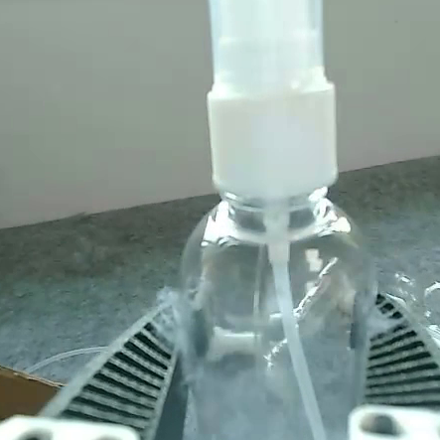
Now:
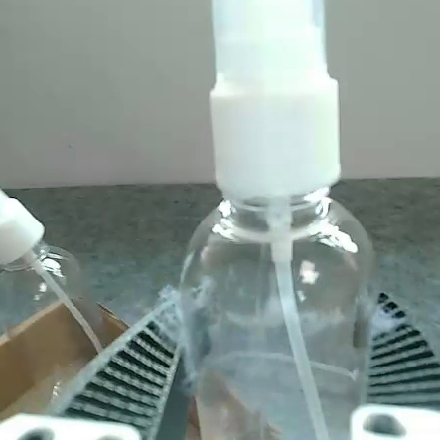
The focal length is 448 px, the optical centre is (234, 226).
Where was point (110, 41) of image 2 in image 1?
out of view
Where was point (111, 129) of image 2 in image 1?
out of view
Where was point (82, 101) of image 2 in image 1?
out of view
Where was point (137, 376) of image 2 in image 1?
on the gripper
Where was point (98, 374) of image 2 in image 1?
on the gripper
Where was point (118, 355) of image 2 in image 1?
on the gripper
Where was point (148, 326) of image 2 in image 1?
on the gripper
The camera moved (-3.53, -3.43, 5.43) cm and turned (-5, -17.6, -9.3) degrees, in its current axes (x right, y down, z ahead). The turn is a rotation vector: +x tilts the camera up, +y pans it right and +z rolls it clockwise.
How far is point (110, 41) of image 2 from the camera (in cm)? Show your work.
In image 1: out of view, so can't triangulate
Depth by eye: about 34.5 cm
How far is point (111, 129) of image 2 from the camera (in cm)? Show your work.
In image 1: out of view, so can't triangulate
Depth by eye: about 39.0 cm
